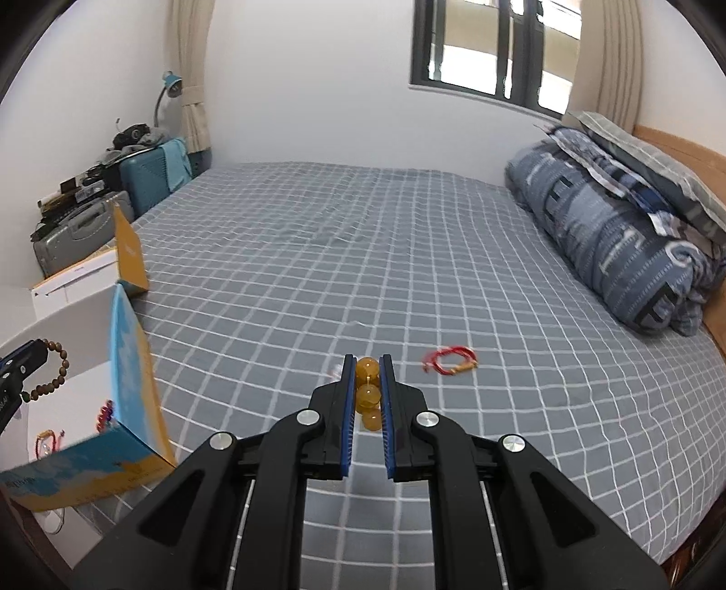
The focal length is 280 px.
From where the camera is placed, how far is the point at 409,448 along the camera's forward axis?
0.213ft

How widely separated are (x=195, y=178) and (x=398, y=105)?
0.95 metres

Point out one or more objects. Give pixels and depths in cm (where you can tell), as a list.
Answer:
- red cord bracelet (448,360)
- amber bead bracelet (367,395)
- grey checked bedsheet (363,253): 63.0 cm

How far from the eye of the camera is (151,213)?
776 millimetres

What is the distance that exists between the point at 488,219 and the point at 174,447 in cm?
97.3

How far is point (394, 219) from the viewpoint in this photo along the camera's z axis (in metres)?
0.81

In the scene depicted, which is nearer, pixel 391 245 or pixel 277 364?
pixel 277 364

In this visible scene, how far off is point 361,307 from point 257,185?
0.78 metres

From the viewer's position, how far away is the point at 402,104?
942mm

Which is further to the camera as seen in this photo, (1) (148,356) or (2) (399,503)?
(1) (148,356)

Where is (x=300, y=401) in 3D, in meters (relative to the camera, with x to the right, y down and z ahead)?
(-0.084, 0.124, 0.303)

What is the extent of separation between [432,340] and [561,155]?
0.85 m

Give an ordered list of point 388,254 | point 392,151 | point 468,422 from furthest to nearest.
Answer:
point 392,151 → point 388,254 → point 468,422

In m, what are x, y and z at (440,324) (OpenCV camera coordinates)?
(0.111, 0.047, 0.438)

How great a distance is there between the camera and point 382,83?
89.9cm

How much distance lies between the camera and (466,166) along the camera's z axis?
1062 mm

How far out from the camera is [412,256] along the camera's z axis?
25.24 inches

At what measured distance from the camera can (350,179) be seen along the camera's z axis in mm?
1016
